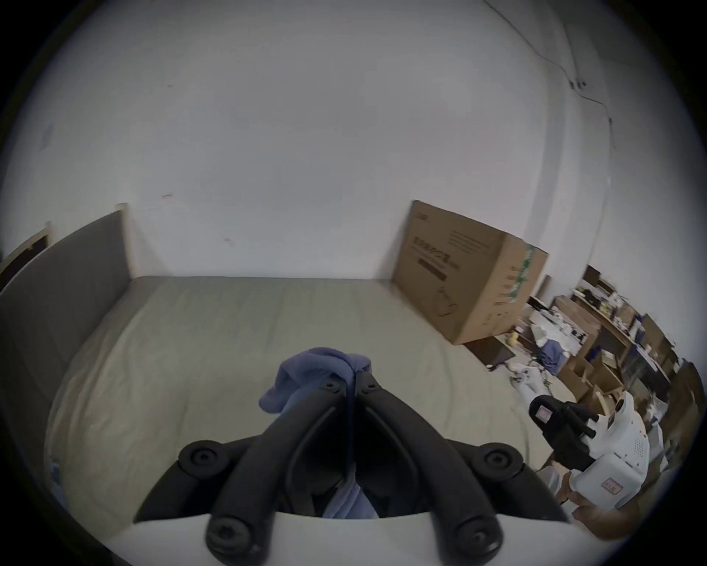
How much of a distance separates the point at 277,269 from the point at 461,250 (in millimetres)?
865

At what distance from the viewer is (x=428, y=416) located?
47.3cm

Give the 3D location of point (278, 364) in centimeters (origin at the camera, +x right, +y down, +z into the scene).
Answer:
(-21.5, 23.1, 54.6)

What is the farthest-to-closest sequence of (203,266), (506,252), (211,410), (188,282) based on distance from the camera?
(203,266) > (188,282) > (506,252) > (211,410)

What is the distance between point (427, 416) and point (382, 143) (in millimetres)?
1121

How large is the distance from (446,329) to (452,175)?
90.6 centimetres

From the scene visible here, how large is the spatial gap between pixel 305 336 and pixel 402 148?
98.8cm

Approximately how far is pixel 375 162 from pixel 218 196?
2.463 feet

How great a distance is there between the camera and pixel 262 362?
536mm

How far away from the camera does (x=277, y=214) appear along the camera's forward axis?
89.1cm

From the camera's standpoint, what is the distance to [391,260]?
1.235 meters

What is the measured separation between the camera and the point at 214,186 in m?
0.726

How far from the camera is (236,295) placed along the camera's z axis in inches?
31.19

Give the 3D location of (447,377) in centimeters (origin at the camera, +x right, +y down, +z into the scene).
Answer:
(31.7, 31.8, 61.8)

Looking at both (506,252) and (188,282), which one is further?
(188,282)

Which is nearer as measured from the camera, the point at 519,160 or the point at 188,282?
the point at 188,282

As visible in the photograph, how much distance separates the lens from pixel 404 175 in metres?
0.992

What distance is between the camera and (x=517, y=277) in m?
0.724

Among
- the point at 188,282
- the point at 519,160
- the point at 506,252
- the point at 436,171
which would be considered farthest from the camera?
the point at 519,160

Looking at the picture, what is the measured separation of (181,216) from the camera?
72.1cm

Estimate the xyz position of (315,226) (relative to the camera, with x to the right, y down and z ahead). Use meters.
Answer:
(-0.185, -0.280, 0.984)

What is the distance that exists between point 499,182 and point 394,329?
137.2 cm
